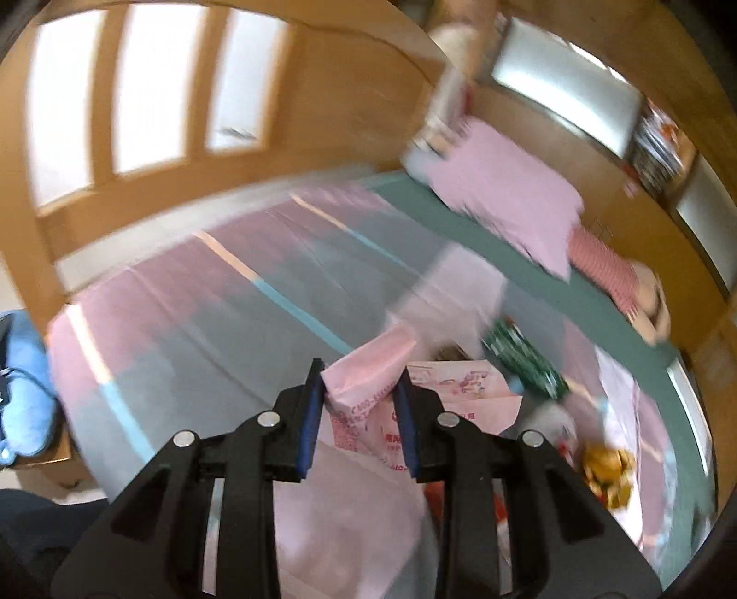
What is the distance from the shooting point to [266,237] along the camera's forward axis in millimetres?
384

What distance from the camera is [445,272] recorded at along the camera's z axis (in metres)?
0.453

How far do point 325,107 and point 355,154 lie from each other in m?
0.193

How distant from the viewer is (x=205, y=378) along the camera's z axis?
0.701 feet

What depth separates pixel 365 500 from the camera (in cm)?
17.7

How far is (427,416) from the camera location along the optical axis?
3.12 inches

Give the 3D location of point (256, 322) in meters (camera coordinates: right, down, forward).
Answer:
(-0.103, 0.027, 0.275)

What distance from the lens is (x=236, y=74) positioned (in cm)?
27.4

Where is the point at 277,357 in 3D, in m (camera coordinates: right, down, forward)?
(-0.074, 0.057, 0.254)

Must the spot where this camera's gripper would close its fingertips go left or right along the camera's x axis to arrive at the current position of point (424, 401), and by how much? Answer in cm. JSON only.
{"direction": "right", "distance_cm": 2.3}

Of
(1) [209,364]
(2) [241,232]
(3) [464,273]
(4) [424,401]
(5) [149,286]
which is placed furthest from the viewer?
(3) [464,273]

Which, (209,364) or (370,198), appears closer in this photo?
(209,364)

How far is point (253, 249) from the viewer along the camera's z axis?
0.358 m

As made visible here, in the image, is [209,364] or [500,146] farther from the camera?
[500,146]

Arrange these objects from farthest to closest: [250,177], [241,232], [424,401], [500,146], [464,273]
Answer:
[500,146] > [464,273] > [250,177] > [241,232] > [424,401]

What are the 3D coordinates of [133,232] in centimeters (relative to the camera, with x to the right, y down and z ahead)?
(-30.1, -8.6, 28.6)

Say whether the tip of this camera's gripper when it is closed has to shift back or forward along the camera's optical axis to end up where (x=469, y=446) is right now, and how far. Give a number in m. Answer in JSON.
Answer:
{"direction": "back", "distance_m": 0.069}

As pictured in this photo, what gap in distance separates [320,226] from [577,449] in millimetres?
512

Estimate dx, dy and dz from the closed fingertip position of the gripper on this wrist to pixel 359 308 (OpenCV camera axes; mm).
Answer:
(2, -20, 201)

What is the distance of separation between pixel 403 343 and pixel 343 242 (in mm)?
345

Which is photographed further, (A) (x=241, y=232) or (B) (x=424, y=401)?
(A) (x=241, y=232)

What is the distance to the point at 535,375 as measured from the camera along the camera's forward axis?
29.7 centimetres

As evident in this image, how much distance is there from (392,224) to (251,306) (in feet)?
1.095

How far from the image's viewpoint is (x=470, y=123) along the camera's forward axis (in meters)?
0.754

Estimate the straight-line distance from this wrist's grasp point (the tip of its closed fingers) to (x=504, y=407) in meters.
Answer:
0.088

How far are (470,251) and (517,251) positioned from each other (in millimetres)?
227

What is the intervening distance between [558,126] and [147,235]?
1454 millimetres
